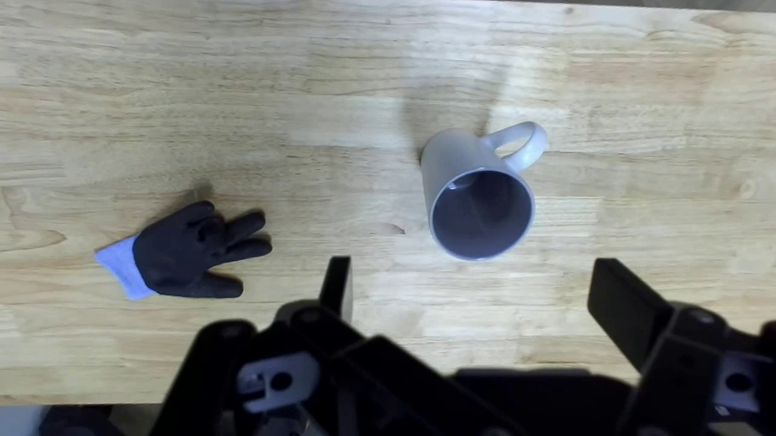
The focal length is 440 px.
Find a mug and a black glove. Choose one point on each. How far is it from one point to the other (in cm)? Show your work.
Mug: pixel (450, 158), depth ~ 37.3 cm
Black glove: pixel (182, 254), depth ~ 48.1 cm
Difference in the image plane ~ 28.9 cm
Depth difference = 48.1 - 37.3 = 10.8 cm
Distance = sqrt(difference in the image plane**2 + depth difference**2) = sqrt(28.9**2 + 10.8**2) = 30.9 cm
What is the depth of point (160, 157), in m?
0.448
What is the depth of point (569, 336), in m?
0.592
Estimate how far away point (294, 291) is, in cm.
53.4
